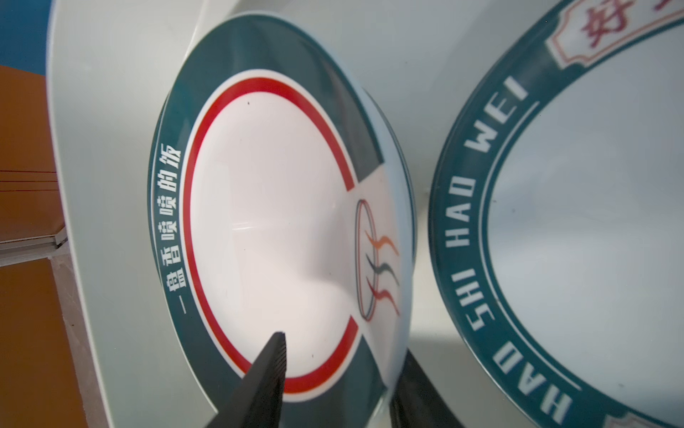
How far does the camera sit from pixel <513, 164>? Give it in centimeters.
10.1 centimetres.
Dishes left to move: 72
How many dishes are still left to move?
There are 72 dishes left to move.
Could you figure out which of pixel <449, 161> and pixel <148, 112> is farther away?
Pixel <148, 112>.
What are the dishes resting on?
A smooth, pale surface
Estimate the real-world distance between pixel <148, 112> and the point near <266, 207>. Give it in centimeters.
14.6 centimetres.
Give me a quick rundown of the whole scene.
Two white dishes with dark teal rims and printed lettering sit side by side on a pale surface. The left one has a red ring and a small wavy-line drawing, and black gripper fingers are at its lower edge. Something orange-brown and a patch of blue show at the far left.
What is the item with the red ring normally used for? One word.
Eating
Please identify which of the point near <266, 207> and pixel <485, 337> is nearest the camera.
Pixel <485, 337>.
